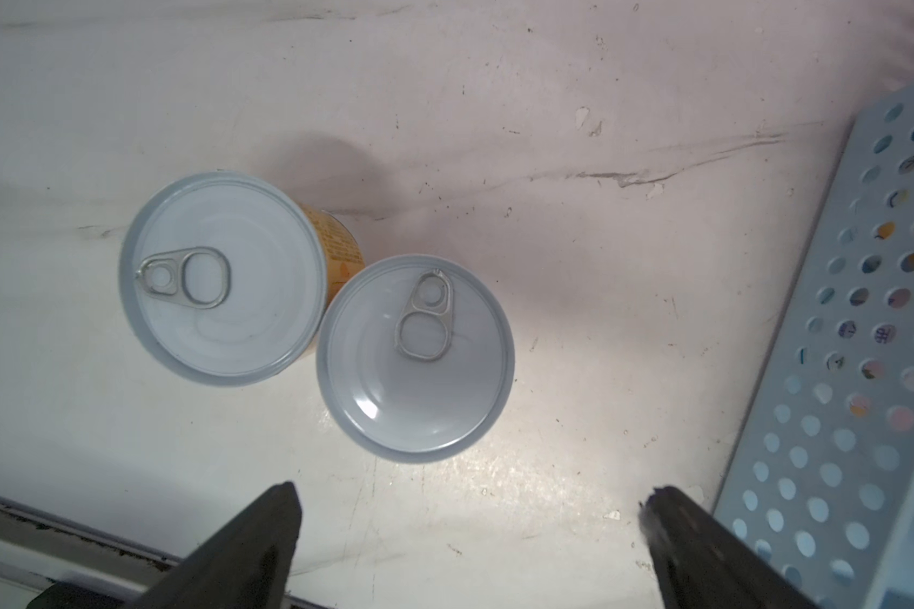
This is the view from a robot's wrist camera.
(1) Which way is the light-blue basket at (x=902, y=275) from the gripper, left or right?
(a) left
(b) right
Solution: b
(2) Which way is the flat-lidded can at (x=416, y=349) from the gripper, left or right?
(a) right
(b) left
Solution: b
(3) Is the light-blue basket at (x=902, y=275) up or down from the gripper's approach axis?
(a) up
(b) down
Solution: a
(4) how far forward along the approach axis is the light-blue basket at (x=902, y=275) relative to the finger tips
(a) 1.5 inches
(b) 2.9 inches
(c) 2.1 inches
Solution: b
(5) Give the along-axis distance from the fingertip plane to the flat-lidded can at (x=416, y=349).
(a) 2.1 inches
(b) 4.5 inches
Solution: a
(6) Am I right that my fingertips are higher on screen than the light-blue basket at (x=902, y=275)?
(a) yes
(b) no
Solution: b
